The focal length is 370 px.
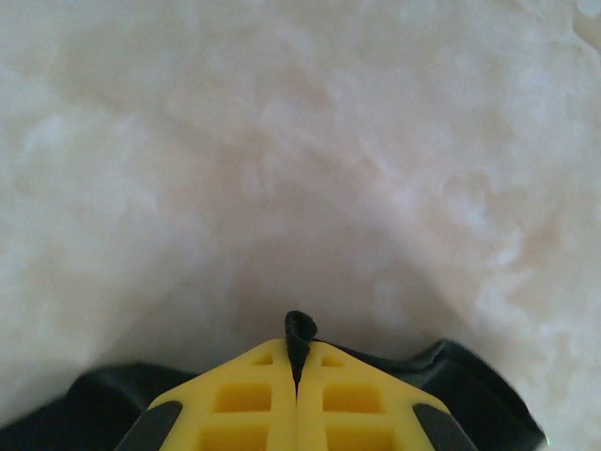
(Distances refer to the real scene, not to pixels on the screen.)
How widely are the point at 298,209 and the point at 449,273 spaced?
0.247ft

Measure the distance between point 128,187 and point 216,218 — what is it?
0.036m

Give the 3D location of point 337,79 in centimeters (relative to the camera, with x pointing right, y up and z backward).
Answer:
(1.8, 6.1, -15.2)

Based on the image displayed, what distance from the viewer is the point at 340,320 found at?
16.2 centimetres

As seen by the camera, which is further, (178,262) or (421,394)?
(178,262)

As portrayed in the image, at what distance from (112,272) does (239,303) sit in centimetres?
5.3

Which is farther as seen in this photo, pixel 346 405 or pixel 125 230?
pixel 125 230

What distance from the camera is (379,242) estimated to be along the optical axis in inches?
6.34

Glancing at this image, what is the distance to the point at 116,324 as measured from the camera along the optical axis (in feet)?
0.489

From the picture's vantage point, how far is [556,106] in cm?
16.7

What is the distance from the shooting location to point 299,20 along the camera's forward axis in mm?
147

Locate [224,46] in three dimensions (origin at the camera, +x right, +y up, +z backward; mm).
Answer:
(-27, 72, -145)

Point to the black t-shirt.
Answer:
(300, 331)

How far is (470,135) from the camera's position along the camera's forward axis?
0.162m

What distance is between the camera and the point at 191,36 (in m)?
0.142

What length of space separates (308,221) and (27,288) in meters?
0.114

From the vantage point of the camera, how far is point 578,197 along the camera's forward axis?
0.173 metres

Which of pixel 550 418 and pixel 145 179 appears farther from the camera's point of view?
pixel 550 418
